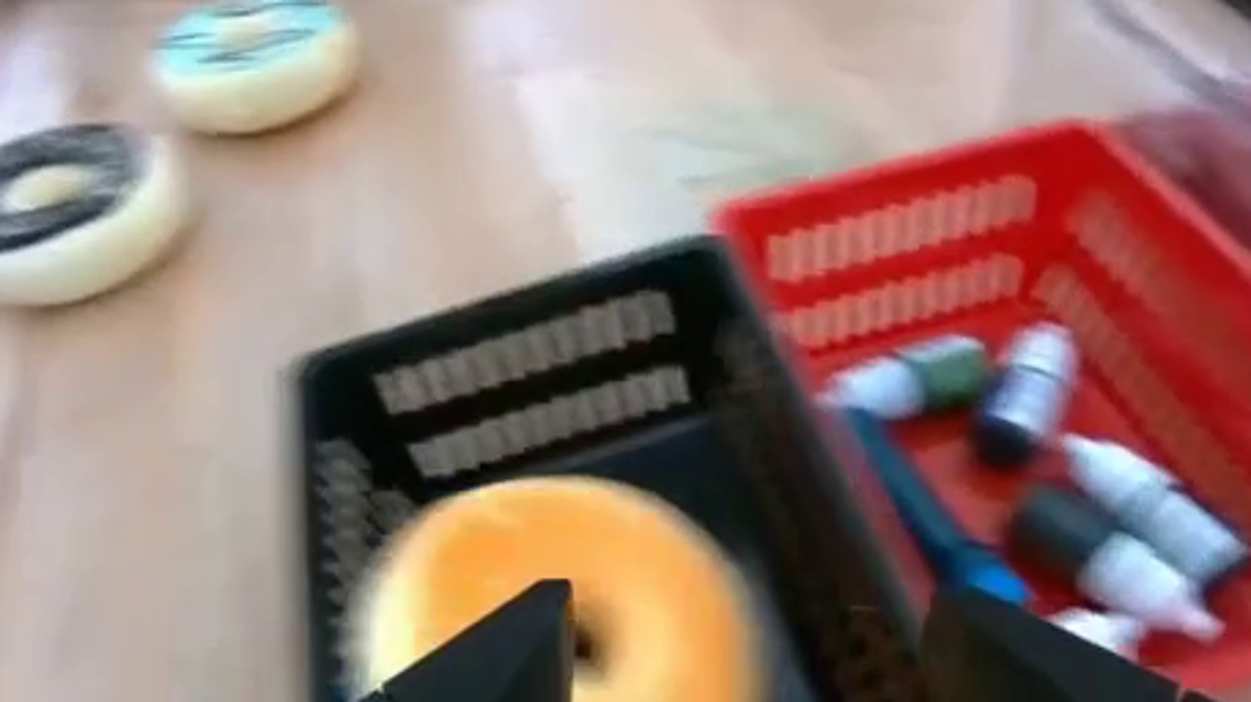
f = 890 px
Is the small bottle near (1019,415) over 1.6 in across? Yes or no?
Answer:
No
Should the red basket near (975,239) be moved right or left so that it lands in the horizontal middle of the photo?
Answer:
left
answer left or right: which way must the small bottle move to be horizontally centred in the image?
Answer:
left
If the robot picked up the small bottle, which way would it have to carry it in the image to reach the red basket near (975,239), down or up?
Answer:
up
